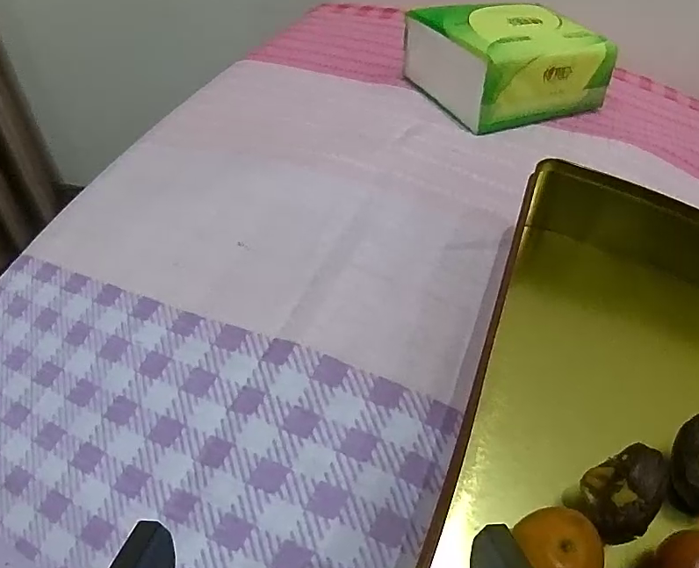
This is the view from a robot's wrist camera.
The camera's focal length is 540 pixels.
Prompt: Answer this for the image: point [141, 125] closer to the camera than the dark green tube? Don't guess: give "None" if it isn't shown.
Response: None

